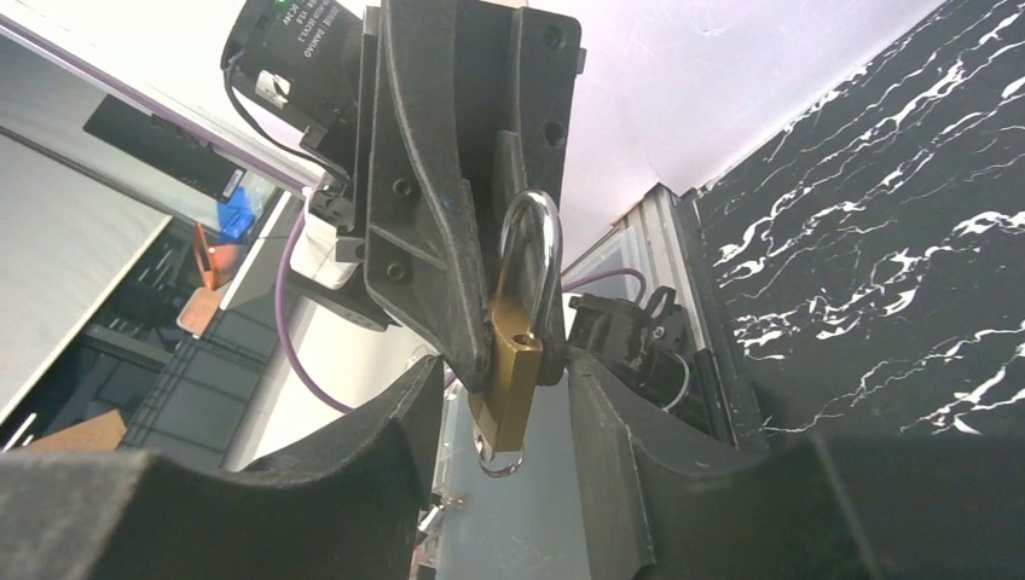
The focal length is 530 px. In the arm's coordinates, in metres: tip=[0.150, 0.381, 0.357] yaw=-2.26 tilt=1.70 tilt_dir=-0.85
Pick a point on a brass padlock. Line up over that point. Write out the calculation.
Brass padlock: at (499, 405)
Spot straight below the gripper: (485, 357)
Gap right in the picture ~ 0.007 m
Gap up in the picture ~ -0.023 m
Picture right, in the arm's axes = (cos(yaw), sin(yaw)) = (cos(-2.26), sin(-2.26)) = (-0.636, -0.772)
Picture up, in the arm's axes = (-sin(yaw), cos(yaw)) = (0.772, -0.636)
Move = gap right * picture right + gap up * picture up = 0.007 * (-0.636, -0.772) + (-0.023) * (0.772, -0.636) = (-0.022, 0.009) m
Goal = tip + move = (0.150, 0.381) + (-0.022, 0.009) = (0.128, 0.390) m
Distance to move = sqrt((-0.022)**2 + 0.009**2) = 0.024 m
Lined up before moving (within 0.02 m)? 0.024 >= 0.02, so no
